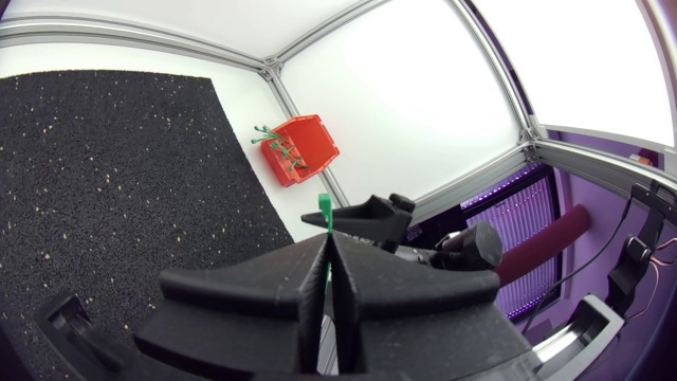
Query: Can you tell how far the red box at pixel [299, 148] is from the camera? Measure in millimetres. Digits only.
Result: 765
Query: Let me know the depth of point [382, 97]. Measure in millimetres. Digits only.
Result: 779
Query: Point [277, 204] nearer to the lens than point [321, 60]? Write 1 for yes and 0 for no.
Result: 1
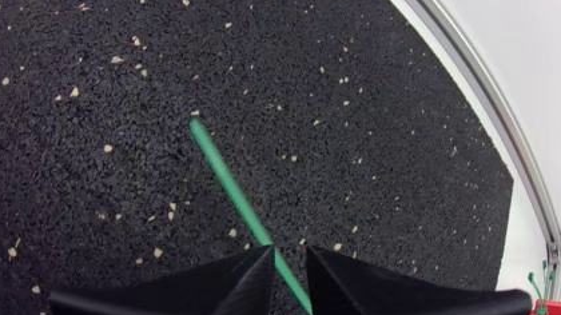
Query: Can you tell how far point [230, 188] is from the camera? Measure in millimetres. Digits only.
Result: 167
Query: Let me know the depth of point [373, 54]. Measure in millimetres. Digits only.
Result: 274
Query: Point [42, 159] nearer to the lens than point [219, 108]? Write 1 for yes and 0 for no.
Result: 1
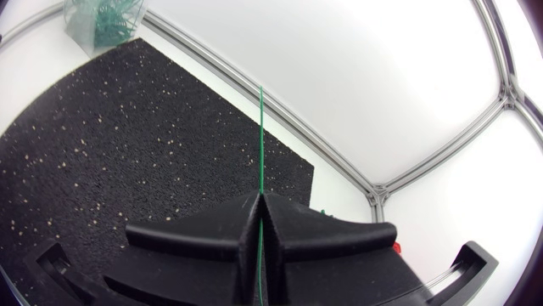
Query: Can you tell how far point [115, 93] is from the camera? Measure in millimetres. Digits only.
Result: 276
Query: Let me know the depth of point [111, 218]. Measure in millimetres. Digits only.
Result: 184
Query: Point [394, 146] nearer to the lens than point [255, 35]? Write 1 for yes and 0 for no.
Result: 0
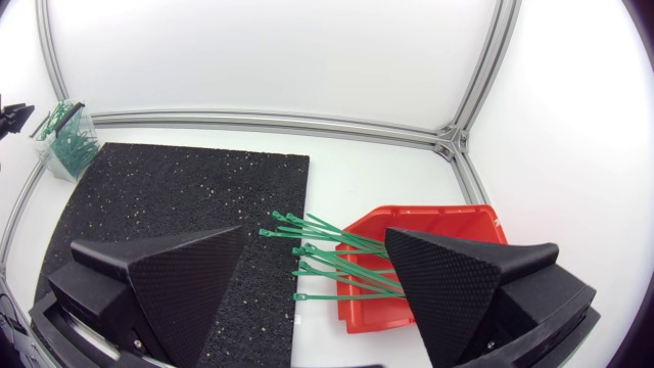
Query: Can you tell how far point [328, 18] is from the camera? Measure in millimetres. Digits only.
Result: 379
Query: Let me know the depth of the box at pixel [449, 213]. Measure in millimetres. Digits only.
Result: 276
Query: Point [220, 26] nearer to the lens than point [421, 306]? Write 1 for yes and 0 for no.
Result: 0
